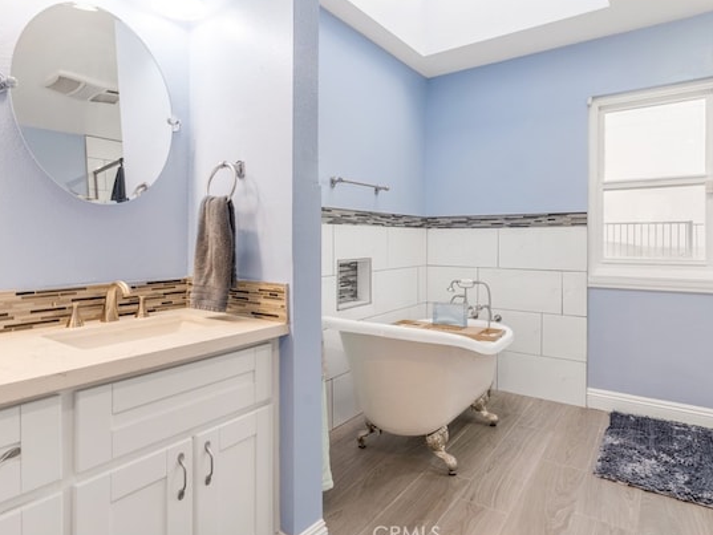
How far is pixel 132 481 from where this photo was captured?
1191mm

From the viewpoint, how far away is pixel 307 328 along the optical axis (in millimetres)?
1630

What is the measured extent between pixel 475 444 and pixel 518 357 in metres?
0.96

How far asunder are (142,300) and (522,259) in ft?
8.25

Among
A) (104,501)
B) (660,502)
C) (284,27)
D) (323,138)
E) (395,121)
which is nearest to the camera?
(104,501)

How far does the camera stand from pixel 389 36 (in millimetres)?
2905

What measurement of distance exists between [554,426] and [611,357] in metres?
0.64

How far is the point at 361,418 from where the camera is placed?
2.92m

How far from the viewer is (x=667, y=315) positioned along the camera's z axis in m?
2.73

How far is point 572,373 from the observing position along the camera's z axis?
9.97 feet

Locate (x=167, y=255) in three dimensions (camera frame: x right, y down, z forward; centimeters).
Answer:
(-78, -5, 188)

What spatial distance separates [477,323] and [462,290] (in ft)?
2.03

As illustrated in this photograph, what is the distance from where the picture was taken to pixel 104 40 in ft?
5.41

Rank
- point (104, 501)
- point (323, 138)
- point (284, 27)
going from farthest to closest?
point (323, 138)
point (284, 27)
point (104, 501)

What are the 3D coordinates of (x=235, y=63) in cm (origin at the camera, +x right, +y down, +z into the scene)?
(-46, -79, 173)

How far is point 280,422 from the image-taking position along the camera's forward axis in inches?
63.1

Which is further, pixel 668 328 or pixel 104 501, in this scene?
pixel 668 328

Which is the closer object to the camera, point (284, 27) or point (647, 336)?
point (284, 27)

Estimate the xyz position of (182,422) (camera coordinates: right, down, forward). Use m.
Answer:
(-0.50, 0.44, 1.30)

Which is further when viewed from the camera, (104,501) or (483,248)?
(483,248)

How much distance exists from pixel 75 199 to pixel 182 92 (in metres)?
0.65

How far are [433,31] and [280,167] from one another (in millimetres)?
2212

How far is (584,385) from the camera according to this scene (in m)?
3.00
